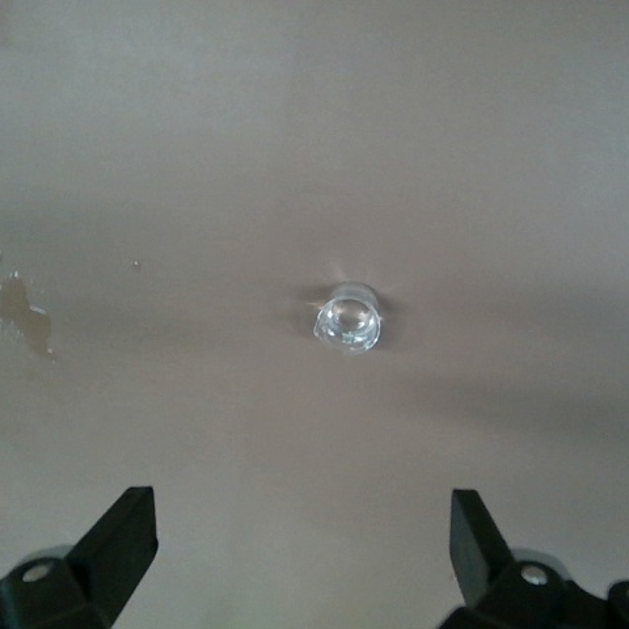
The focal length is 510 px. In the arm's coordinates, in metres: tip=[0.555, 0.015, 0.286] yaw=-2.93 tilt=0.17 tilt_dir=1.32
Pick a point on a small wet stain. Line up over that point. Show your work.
Small wet stain: at (22, 308)
Spot straight below the gripper: (350, 299)
Gap right in the image ≈ -0.308 m
Gap up in the image ≈ -0.015 m
Image right, in the arm's axes = (cos(yaw), sin(yaw)) = (cos(-2.93), sin(-2.93)) = (-0.978, -0.210)
Image up, in the arm's axes = (-sin(yaw), cos(yaw)) = (0.210, -0.978)
Move = gap right × image right + gap up × image up = -0.308 × (-0.978, -0.210) + (-0.015) × (0.210, -0.978) = (0.298, 0.079) m
New position = tip + move = (0.555, 0.015) + (0.298, 0.079) = (0.853, 0.094) m
Length of the move = √(0.298² + 0.079²) = 0.308 m
Lined up before moving (within 0.02 m)? 0.308 ≥ 0.02, so no
